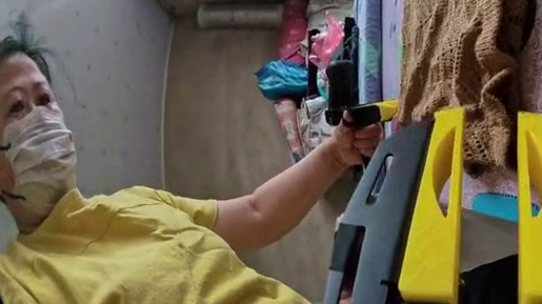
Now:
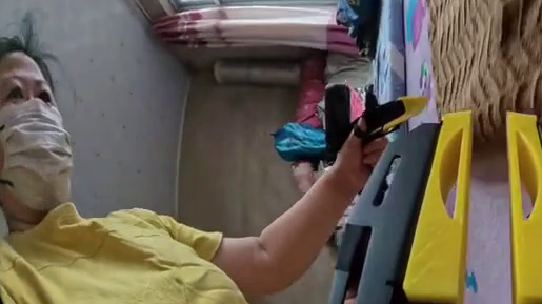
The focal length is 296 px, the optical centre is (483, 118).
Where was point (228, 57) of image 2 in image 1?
[212, 0]
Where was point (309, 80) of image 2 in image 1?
[292, 19]
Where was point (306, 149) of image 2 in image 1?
[289, 87]
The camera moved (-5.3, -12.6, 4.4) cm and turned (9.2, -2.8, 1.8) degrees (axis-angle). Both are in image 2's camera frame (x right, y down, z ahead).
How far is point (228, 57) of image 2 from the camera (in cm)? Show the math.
Same point in image 1: (212, 0)
Lens distortion: too large to triangulate
Depth ≈ 264.0 cm
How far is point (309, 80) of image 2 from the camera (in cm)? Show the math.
Same point in image 1: (292, 19)
Lens distortion: too large to triangulate
Depth ≈ 287.2 cm
